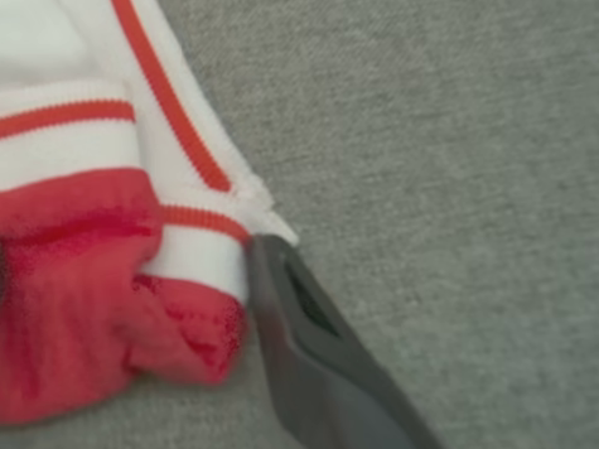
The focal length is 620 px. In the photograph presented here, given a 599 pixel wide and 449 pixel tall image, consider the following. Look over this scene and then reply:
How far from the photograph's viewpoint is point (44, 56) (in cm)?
10.4

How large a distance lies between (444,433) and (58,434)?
0.188ft

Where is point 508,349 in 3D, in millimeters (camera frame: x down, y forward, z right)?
(18, 105, 29)

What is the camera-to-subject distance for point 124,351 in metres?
0.095

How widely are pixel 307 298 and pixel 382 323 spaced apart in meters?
0.015

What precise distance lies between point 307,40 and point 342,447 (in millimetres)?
73

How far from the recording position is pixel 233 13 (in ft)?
0.396

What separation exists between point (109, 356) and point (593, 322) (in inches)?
2.80

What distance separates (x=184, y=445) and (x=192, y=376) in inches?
0.41

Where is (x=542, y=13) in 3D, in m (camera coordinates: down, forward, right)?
(-0.037, 0.124, 0.041)

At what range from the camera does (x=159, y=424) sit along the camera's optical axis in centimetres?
9.7

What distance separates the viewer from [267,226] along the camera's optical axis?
0.348 feet

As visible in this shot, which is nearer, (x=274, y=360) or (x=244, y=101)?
(x=274, y=360)

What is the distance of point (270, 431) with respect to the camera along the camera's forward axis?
0.098 meters

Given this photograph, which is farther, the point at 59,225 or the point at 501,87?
the point at 501,87

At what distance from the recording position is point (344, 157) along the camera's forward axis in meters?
0.112

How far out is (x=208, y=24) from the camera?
120mm

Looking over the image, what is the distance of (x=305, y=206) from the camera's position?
0.109 metres

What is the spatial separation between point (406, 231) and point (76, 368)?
2.23 inches

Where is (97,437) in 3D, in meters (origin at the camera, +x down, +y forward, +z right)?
(0.034, 0.095, -0.031)
